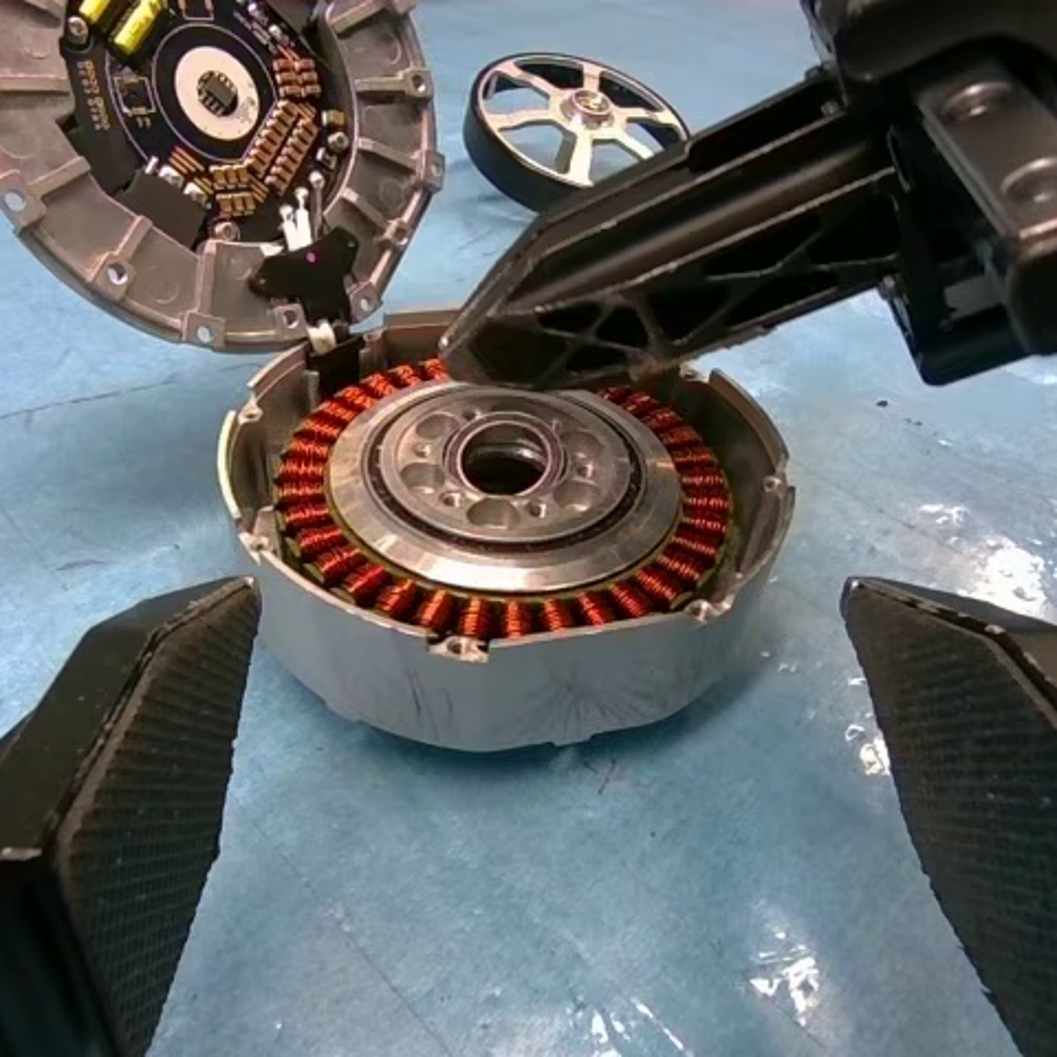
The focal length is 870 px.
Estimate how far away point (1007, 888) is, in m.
0.073
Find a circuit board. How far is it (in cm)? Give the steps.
Location: (205, 120)
Edges: (67, 123), (344, 123)
Apparent span = 344 − 67 = 277 px
Physical span ≈ 5.2 cm
Distance from the camera = focal length × physical span / apparent span = 870 × 5.2 / 277 = 16.3 cm
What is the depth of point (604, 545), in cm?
13.7
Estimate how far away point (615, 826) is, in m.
0.130
